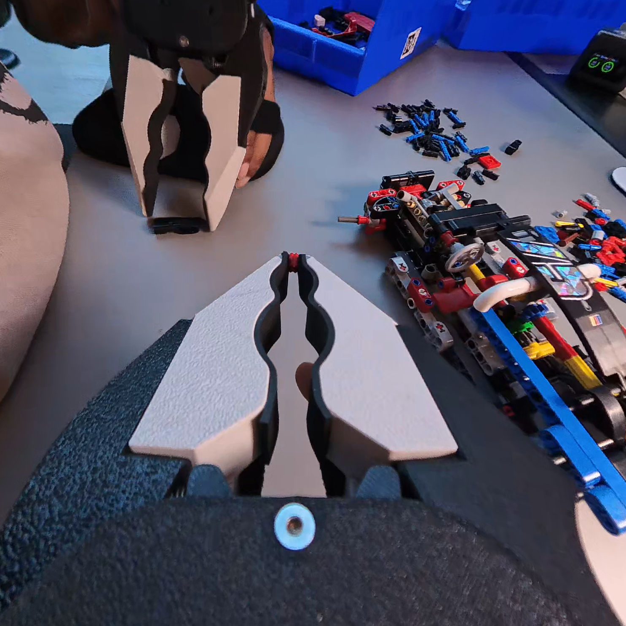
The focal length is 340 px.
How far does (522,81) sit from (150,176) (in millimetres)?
542

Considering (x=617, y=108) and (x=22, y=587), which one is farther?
(x=617, y=108)

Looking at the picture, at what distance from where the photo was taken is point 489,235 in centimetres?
19.9

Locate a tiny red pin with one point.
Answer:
[292, 262]

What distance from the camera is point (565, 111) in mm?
439

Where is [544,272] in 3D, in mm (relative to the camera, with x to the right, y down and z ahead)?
(114, -22, 173)

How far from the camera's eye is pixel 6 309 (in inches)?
6.70

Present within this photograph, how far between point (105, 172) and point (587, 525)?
0.394 m

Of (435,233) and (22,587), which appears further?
(435,233)

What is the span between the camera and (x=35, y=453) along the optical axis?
0.162m

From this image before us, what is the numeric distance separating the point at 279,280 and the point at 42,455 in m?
0.149

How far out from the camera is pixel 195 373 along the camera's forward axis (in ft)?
0.261

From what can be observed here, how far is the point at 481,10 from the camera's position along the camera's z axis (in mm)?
473

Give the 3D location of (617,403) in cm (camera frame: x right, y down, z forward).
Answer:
(13.0, 3.7, 15.6)

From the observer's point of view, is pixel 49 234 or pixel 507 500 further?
pixel 49 234

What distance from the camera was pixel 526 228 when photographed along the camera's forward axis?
0.193 meters

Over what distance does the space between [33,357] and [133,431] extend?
16.9 cm

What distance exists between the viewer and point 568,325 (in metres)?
0.250

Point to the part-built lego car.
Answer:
[514, 305]
